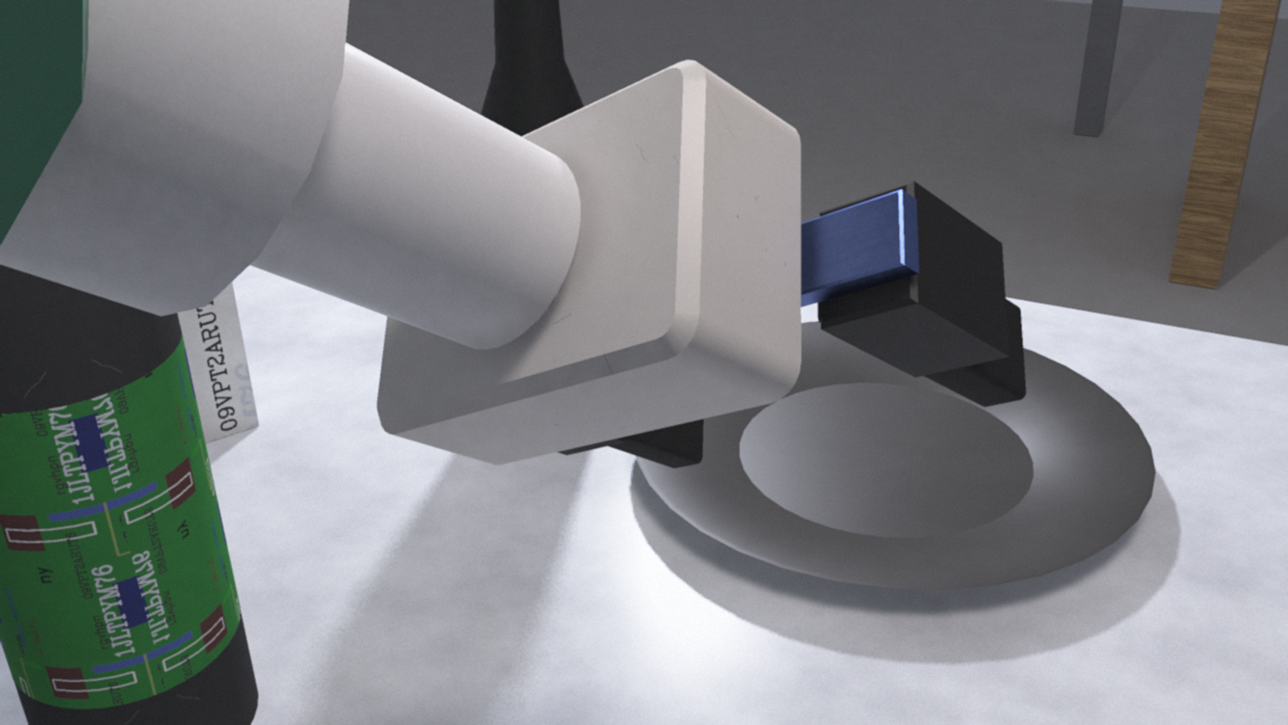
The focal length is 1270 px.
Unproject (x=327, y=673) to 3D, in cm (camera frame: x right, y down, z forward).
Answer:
(-12.0, 11.8, 48.0)

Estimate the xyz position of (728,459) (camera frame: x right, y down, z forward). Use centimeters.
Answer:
(4.0, 4.6, 59.6)

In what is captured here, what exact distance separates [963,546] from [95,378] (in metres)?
0.342

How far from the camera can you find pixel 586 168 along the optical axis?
24.3cm

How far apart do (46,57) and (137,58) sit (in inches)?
1.09

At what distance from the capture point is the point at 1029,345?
2.318 feet

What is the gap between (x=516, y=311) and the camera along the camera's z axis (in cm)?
23.2

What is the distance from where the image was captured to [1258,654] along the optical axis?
18.88 inches

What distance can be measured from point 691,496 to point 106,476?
256 millimetres

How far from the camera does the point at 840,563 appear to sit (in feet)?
1.679

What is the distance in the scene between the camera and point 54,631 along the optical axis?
1.292 feet

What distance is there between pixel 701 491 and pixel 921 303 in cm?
33.6

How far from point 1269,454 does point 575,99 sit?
36.9cm

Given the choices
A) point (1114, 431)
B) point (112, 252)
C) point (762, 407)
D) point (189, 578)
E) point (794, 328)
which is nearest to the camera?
point (112, 252)

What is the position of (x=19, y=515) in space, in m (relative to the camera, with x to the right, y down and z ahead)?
(-0.184, 0.045, 0.373)

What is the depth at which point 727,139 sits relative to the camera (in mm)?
232

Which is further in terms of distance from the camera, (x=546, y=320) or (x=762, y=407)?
(x=762, y=407)

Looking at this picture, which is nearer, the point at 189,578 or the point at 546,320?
the point at 546,320

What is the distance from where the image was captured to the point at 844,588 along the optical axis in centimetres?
52.0

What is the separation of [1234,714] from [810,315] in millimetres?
350

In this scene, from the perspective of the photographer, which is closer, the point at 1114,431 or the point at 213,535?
the point at 213,535

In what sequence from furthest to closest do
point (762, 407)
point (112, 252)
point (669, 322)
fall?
point (762, 407) → point (669, 322) → point (112, 252)

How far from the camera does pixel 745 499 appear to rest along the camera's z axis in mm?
563
